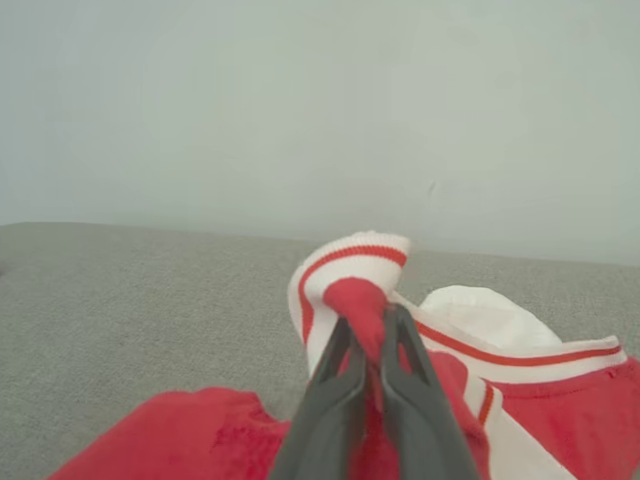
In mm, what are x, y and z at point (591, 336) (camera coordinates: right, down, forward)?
(166, 57, 238)

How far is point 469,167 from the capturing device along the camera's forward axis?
45.9 centimetres

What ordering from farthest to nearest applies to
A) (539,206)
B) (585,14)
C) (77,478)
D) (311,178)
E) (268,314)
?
(311,178) > (539,206) > (585,14) > (268,314) > (77,478)

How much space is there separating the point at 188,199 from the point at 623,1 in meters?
0.53

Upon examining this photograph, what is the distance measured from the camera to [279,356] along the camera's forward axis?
0.27m

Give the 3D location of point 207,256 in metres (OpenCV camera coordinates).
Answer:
(-0.099, 0.016, 0.416)

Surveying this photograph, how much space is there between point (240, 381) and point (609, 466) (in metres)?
0.20

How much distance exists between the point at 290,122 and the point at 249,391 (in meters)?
0.35

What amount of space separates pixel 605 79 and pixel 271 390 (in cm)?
38.5

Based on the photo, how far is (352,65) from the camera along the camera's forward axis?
46.7cm

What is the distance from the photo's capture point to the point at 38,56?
0.63 m

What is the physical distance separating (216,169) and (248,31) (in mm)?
168

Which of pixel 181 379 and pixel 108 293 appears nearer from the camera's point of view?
pixel 181 379

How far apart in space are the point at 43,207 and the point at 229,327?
0.60m

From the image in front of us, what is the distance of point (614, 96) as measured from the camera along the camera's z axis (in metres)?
0.38

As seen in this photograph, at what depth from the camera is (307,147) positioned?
52.9 centimetres

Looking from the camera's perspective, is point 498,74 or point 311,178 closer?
point 498,74

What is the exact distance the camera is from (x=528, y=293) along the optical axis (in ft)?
0.95

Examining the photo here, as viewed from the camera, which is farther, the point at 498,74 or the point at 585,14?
the point at 498,74

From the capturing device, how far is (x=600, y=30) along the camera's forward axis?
36.1cm

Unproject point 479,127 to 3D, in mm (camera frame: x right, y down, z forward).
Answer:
(161, -113, 438)

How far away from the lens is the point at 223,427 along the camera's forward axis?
0.21 metres

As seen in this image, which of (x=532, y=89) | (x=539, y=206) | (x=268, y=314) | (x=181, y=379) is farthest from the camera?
(x=539, y=206)
